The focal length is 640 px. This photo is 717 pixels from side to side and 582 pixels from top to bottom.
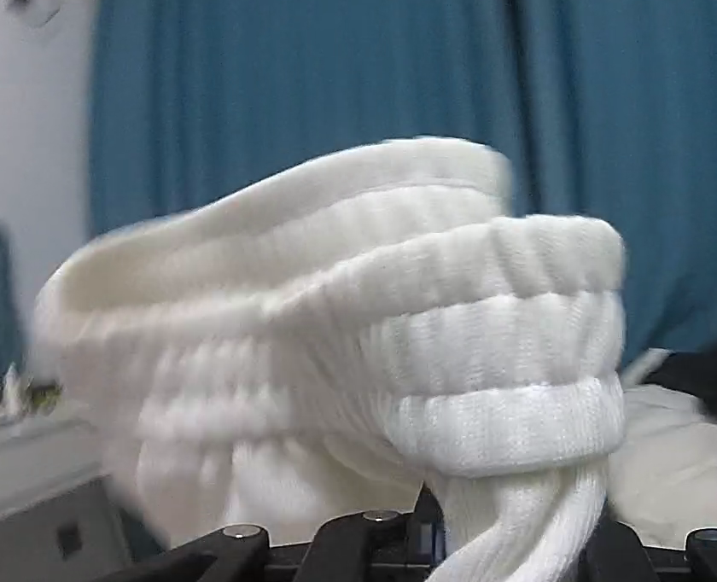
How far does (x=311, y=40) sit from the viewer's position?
169.9 cm

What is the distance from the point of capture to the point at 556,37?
57.99 inches

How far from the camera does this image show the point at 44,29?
176.0 cm

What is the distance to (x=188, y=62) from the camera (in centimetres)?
184.1

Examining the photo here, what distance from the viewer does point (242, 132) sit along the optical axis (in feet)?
5.87

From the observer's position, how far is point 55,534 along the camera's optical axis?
1.68 m

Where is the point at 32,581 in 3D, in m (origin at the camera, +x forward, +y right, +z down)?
(1.557, -0.984, 0.798)

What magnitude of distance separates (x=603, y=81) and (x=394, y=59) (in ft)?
1.77

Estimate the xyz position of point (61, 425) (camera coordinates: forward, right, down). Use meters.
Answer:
(1.354, -0.698, 0.291)

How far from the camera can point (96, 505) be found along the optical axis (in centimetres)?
185.5

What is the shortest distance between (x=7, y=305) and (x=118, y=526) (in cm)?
81.4

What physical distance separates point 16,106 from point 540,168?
1511 millimetres

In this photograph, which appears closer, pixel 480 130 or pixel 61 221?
pixel 480 130

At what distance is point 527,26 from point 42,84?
4.741ft

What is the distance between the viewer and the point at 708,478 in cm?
93.8

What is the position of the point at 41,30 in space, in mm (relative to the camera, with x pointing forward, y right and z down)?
(1748, -1033, -825)

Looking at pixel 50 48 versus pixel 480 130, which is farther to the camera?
pixel 50 48

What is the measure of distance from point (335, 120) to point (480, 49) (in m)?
0.42

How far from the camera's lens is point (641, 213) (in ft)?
4.66

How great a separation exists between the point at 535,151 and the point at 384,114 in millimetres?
402
